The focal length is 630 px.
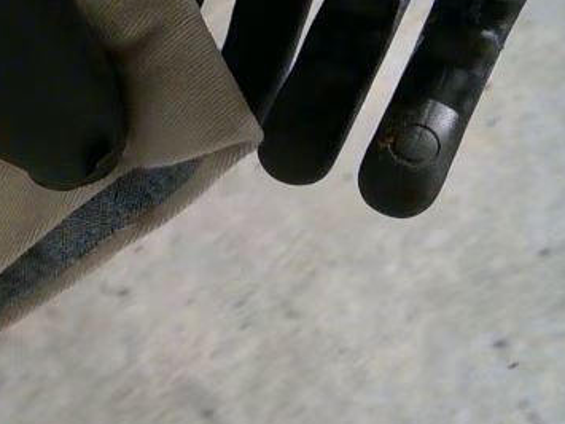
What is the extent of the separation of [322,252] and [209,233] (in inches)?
4.57

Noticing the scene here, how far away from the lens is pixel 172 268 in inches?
22.37

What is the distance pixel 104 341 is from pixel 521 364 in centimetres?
42.4

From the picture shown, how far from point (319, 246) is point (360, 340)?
98 millimetres

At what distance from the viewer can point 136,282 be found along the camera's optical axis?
55.1 cm

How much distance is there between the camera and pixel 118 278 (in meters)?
0.547

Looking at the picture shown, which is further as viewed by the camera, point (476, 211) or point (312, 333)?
point (476, 211)

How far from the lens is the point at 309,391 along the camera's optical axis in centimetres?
57.9

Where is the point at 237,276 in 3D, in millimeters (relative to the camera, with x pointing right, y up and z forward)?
(-43, -60, 590)

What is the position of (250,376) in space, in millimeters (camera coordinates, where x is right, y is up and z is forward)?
(-29, -147, 562)

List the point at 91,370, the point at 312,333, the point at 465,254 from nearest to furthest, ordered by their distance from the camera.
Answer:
1. the point at 91,370
2. the point at 312,333
3. the point at 465,254

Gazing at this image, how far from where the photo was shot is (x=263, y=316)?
58.5 cm

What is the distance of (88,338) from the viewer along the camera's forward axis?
0.520 metres

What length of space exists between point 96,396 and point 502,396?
1.308 feet

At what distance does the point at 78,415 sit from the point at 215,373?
0.398 feet

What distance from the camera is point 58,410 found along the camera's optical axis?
19.37 inches

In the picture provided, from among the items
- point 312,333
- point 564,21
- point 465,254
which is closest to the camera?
point 312,333

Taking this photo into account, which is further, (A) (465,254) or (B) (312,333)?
(A) (465,254)

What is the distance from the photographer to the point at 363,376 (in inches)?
23.76

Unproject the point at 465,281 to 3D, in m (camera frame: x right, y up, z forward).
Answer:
(0.189, -0.072, 0.683)

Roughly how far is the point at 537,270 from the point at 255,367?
348 millimetres

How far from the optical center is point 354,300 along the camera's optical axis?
62.7cm

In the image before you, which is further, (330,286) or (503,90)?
(503,90)
